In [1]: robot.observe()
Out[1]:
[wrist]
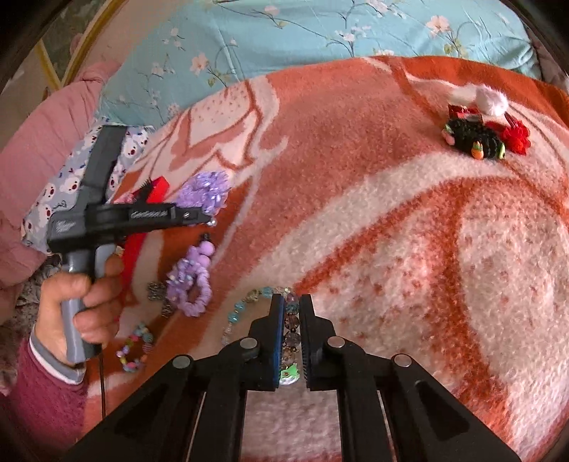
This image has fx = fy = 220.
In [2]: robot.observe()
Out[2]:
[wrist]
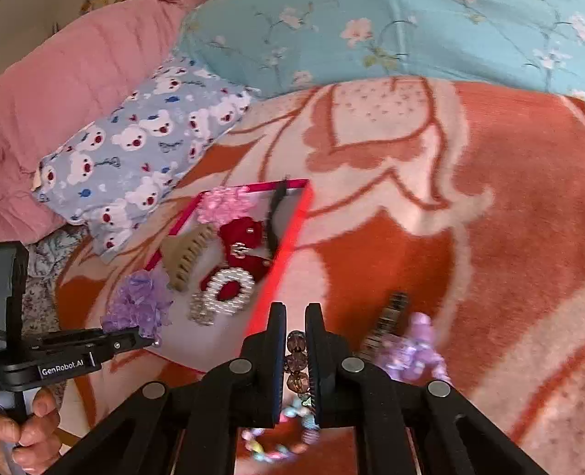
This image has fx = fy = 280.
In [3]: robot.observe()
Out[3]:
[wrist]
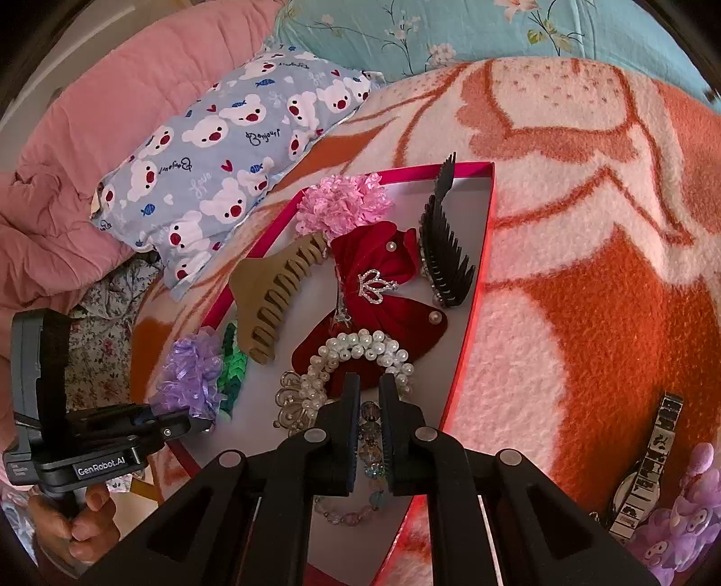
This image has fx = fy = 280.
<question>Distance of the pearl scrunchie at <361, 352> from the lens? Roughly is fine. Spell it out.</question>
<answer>Fourteen centimetres</answer>
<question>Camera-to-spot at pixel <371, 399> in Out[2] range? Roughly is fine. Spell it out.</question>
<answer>Six centimetres</answer>
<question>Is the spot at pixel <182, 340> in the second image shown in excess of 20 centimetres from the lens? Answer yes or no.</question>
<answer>Yes</answer>
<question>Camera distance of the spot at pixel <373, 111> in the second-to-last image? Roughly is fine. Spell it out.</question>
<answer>Forty-seven centimetres</answer>
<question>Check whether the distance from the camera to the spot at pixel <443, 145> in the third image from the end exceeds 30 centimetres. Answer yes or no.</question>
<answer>No</answer>
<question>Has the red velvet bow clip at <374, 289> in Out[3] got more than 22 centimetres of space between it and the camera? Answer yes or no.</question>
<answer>No</answer>
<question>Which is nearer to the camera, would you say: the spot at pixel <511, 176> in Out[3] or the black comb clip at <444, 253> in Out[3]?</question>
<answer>The black comb clip at <444, 253> in Out[3]</answer>
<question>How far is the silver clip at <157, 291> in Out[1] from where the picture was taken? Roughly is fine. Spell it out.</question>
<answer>Twenty-four centimetres</answer>
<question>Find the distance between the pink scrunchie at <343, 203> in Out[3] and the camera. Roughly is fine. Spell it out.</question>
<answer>Twenty-one centimetres</answer>
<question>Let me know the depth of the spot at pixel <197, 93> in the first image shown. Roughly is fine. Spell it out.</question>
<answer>Forty-six centimetres</answer>
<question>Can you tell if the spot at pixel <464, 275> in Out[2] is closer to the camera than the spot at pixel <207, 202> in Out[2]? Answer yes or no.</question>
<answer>Yes</answer>
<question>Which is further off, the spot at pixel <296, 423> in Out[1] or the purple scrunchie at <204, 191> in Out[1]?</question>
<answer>The purple scrunchie at <204, 191> in Out[1]</answer>
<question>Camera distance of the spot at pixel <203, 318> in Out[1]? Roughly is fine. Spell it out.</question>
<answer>Sixteen centimetres</answer>
